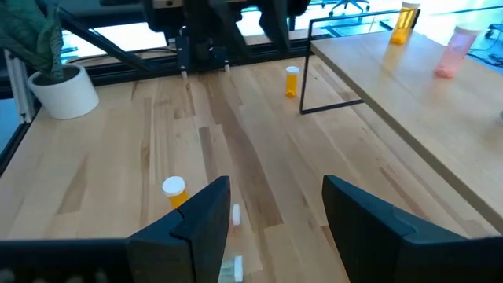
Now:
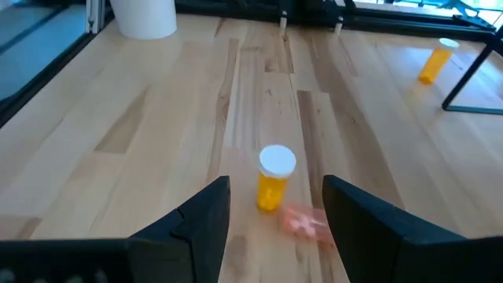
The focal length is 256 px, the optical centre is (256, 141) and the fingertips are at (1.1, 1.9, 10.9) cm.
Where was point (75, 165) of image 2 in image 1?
[45, 227]
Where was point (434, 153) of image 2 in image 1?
[292, 148]
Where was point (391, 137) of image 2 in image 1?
[264, 145]
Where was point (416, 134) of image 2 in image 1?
[281, 137]
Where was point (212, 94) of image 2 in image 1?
[136, 149]
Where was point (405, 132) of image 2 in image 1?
[274, 138]
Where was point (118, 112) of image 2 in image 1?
[67, 182]
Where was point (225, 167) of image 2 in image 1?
[152, 198]
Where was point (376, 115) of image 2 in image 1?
[255, 131]
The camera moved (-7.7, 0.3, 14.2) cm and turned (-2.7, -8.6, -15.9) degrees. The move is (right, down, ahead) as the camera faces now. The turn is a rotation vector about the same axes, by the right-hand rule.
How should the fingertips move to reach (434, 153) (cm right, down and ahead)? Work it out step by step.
Match in image 1: (292, 148)
Lens distortion: small
Corrected for the turn = (292, 148) rotated by (2.7, 8.6, 15.9) degrees = (330, 151)
Parallax in x = 330 - 434 = -104 px
Pixels from centre = 330 - 256 = 74 px
Depth = (focal length × move right - pixels from centre × move ahead) / parallax = (256 × (-7.7) - 74 × 14.2) / (-104) = (-1971.2 - 1050.8) / (-104) = -3022 / (-104) = 29.1 cm
Right of the camera ≈ 20.5 cm
Down from the camera ≈ 1.4 cm
From the fingertips = (right, down, depth) - fingertips = (20.5, 1.4, 29.1) - (1.1, 1.9, 10.9) = (19.4, -0.5, 18.2) cm
Between the fingers? no
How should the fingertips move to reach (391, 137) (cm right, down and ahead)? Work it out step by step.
Match in image 1: (264, 145)
Lens distortion: small
Corrected for the turn = (264, 145) rotated by (2.7, 8.6, 15.9) degrees = (303, 140)
Parallax in x = 303 - 391 = -88 px
Pixels from centre = 303 - 256 = 47 px
Depth = (focal length × move right - pixels from centre × move ahead) / parallax = (256 × (-7.7) - 47 × 14.2) / (-88) = (-1971.2 - 667.4) / (-88) = -2638.6 / (-88) = 30.0 cm
Right of the camera = (x - centre x) × depth / focal length = (391 - 256) × 30.0 / 256 = 15.8 cm
Down from the camera = (y - centre y) × depth / focal length = (137 - 141) × 30.0 / 256 = -0.5 cm
From the fingertips = (right, down, depth) - fingertips = (15.8, -0.5, 30.0) - (1.1, 1.9, 10.9) = (14.7, -2.4, 19.1) cm
Between the fingers? no
